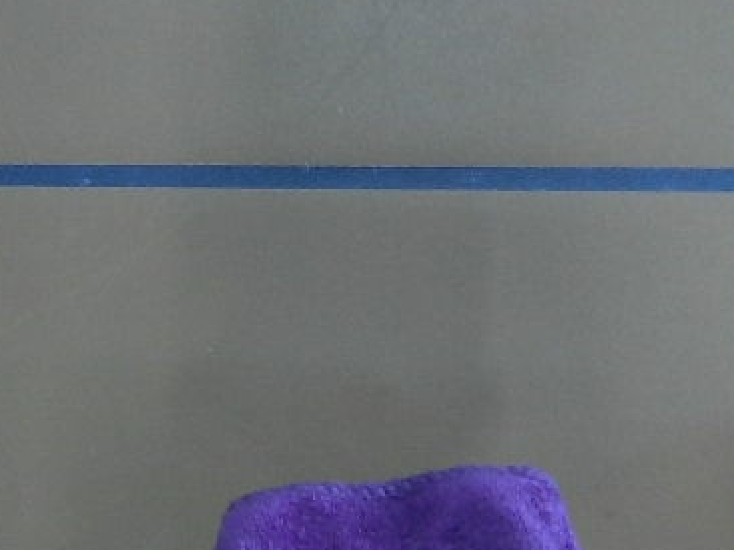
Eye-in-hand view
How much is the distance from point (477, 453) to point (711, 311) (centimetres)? 11.1 cm
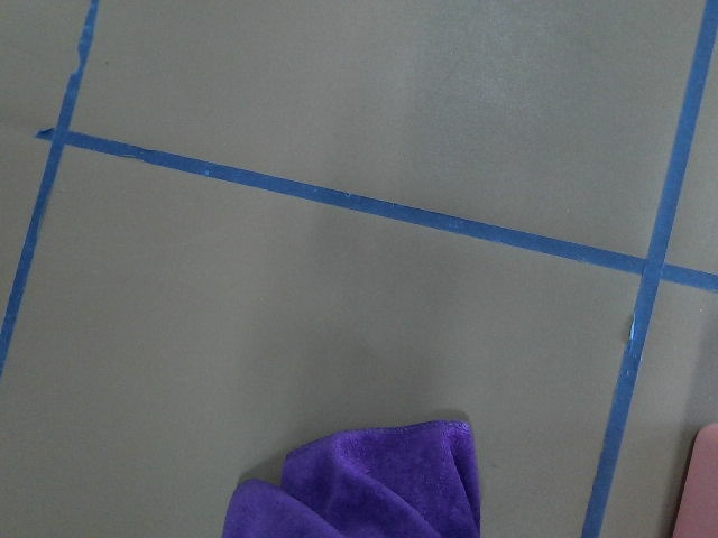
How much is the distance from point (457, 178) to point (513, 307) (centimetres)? 8.7 cm
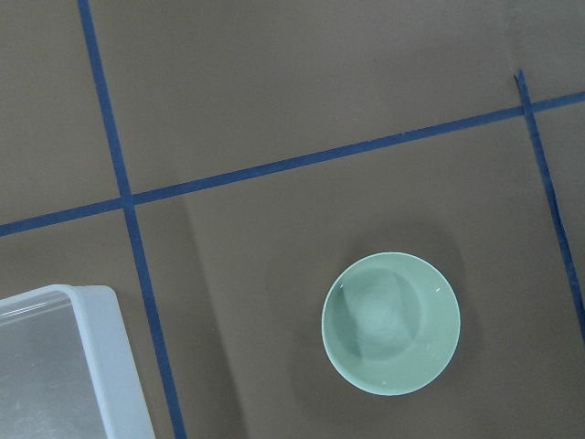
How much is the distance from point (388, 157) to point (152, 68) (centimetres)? 23.6 cm
